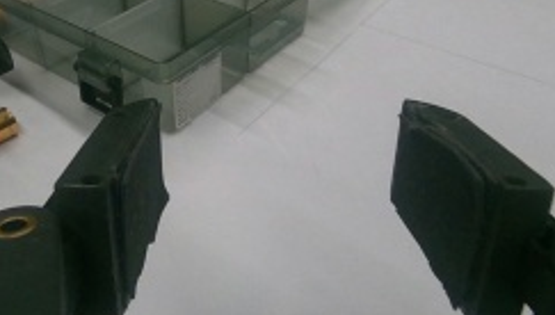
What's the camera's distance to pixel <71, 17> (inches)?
The camera is 10.5 in from pixel <71, 17>.

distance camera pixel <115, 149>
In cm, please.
Somewhere near 8.2 cm.

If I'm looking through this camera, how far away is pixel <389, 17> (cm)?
33.8 cm from the camera.

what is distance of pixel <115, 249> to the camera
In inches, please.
Maybe 2.9 in.

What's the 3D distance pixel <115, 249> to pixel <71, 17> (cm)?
Roughly 23.2 cm.

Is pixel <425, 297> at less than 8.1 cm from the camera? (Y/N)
N

